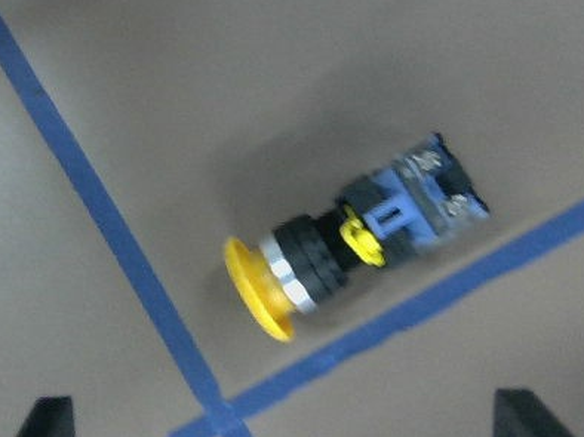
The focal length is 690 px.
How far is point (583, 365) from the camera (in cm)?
26.4
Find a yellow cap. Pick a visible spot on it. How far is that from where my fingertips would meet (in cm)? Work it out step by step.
Where the fingertips would meet: pixel (279, 408), depth ≈ 16.0 cm
Yellow cap: pixel (266, 299), depth ≈ 25.9 cm
Ahead = object depth − fingertip depth = 25.9 − 16.0 = 9.9 cm
Right of the fingertips ≈ 0.2 cm
Down from the fingertips ≈ -0.5 cm
Distance = √(ahead² + right² + down²) = √(9.9² + 0.2² + (-0.5)²) = 9.9 cm
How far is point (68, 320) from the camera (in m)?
0.275
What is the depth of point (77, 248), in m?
0.274
